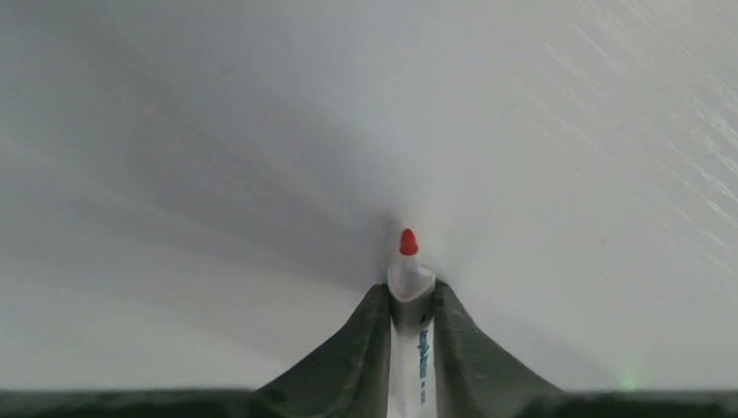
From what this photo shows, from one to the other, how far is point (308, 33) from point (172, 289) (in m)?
0.119

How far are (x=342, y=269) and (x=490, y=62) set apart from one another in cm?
7.9

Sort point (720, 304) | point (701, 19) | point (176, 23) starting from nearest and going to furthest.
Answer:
point (701, 19)
point (176, 23)
point (720, 304)

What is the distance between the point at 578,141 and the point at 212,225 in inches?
3.89

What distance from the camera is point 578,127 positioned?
0.097m

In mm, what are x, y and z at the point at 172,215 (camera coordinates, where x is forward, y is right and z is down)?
(148, -54, 2)

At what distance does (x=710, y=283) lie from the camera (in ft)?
0.397

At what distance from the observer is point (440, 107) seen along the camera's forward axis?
10.1cm

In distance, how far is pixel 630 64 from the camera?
85 millimetres

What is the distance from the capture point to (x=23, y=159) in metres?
0.143

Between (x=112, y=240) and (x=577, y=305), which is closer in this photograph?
(x=577, y=305)

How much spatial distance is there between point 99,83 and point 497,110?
0.275 ft

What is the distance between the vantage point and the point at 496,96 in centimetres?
9.6

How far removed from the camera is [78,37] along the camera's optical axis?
10.8cm

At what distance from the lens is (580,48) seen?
0.085 m

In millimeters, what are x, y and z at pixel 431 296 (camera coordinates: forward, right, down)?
(137, 17, 24)

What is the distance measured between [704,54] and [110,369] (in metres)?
0.272

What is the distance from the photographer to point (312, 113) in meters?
0.109

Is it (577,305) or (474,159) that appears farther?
(577,305)

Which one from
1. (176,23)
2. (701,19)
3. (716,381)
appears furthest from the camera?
(716,381)

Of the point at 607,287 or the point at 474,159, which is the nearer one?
the point at 474,159

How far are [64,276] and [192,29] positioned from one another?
13.0 cm

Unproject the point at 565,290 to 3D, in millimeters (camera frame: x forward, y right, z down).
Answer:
(136, 54, 22)
